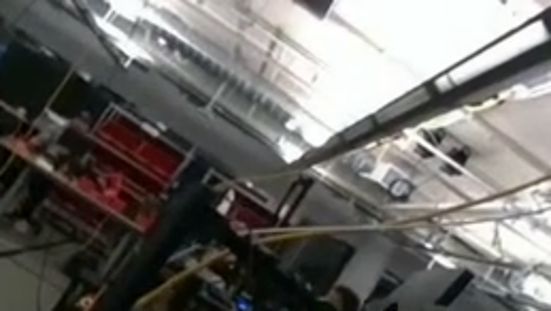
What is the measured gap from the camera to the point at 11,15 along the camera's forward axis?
5.378m

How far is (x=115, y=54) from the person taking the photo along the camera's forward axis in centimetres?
531.8

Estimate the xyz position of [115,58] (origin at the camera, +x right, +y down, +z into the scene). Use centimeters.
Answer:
(-117.2, -71.0, 539.1)

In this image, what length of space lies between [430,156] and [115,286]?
4.202 m

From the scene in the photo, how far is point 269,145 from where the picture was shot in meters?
5.412

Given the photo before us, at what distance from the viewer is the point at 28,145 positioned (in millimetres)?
5541

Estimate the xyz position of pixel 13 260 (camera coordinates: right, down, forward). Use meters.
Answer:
(-1.927, 0.795, 5.305)

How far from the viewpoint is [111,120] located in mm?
5459

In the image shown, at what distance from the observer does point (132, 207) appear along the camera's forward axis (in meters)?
5.543

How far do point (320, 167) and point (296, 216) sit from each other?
408 mm

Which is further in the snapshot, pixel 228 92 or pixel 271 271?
pixel 228 92

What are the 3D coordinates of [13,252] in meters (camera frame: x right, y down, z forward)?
(-1.939, 0.737, 5.343)

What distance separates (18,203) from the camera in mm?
5757

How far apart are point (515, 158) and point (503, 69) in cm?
253.3

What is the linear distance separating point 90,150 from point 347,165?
1.995 m

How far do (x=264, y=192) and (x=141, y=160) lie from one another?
0.990m

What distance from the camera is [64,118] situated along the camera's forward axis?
547.7cm

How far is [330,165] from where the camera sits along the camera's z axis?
5.203 meters

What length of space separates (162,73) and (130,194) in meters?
0.975
